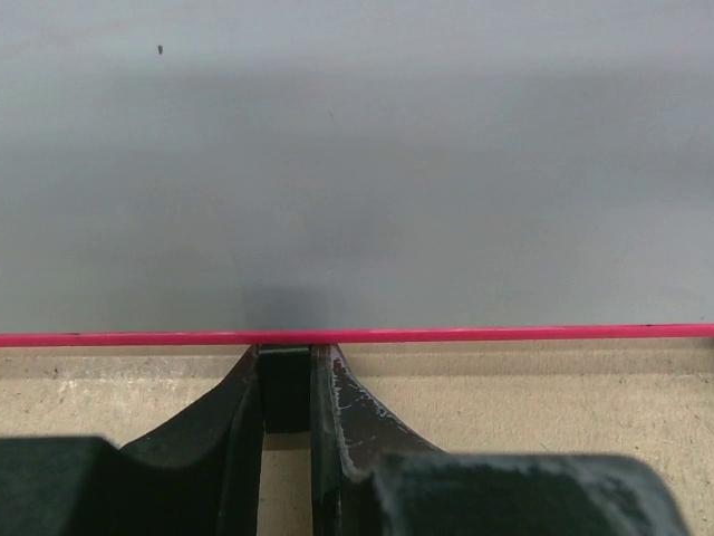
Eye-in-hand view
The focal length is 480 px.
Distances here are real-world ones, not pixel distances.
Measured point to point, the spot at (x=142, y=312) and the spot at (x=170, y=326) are 0.9 centimetres apart.
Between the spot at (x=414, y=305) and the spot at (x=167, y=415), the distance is 8.3 centimetres.
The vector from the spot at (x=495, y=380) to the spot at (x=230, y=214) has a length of 10.0 centimetres.
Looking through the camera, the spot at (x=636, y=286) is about 12.3 centimetres away.
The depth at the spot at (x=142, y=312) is 12.3 centimetres.
